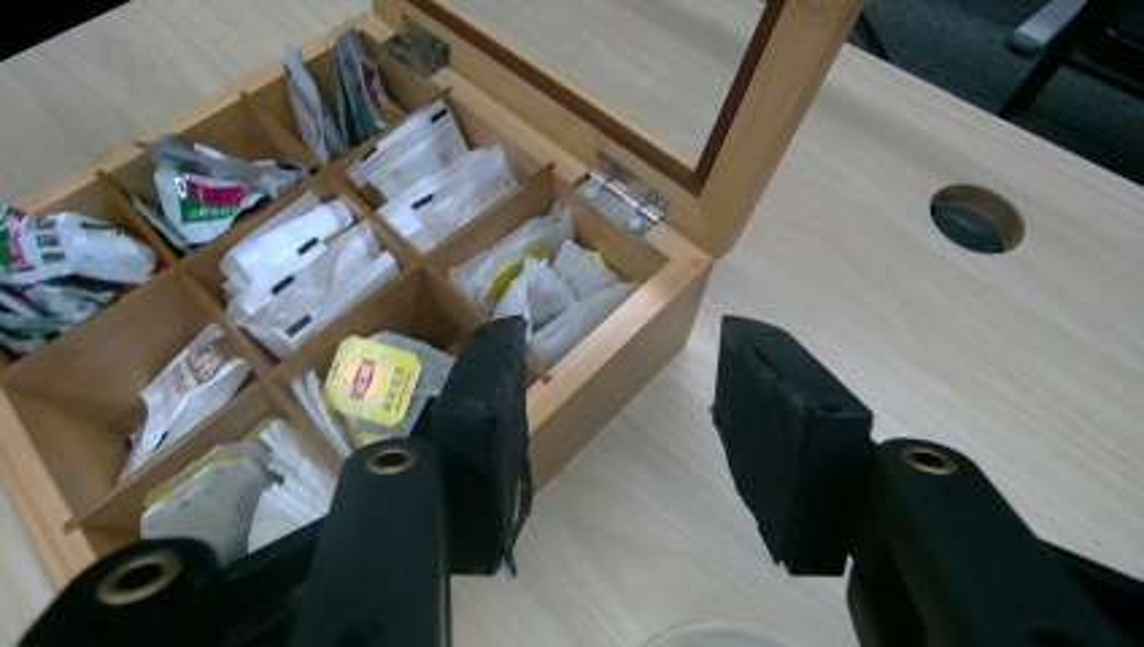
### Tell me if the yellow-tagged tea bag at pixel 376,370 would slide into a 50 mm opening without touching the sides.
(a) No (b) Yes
b

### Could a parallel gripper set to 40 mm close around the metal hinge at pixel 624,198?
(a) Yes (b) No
a

